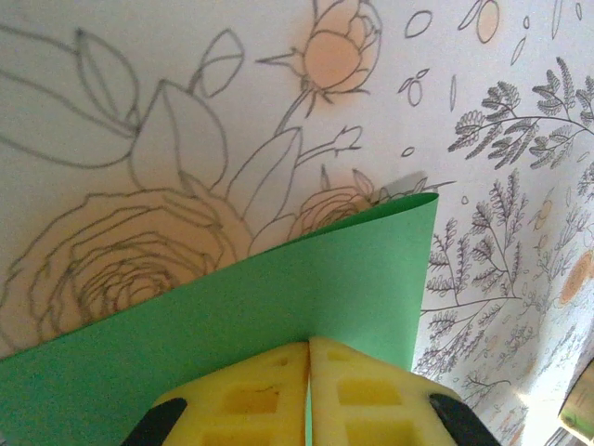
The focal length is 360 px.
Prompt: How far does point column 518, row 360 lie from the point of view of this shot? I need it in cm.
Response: 21.7 cm

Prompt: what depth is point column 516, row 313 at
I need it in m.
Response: 0.182 m

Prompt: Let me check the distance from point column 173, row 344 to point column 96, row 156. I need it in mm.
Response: 37 mm

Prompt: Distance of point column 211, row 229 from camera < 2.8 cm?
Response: no

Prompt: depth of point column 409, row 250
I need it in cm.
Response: 9.8 cm

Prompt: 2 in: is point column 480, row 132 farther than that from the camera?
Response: yes

